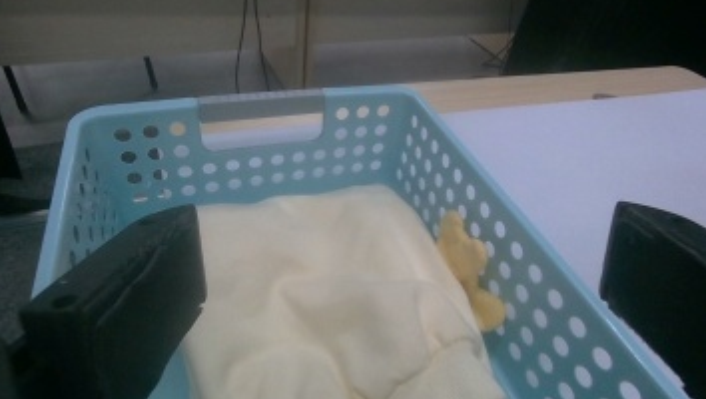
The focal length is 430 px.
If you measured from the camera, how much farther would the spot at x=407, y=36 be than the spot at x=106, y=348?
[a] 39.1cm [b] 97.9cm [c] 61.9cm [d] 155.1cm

d

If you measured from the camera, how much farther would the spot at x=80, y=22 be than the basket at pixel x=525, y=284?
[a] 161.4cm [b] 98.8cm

b

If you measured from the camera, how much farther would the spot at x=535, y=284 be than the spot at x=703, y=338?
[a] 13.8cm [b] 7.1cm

a

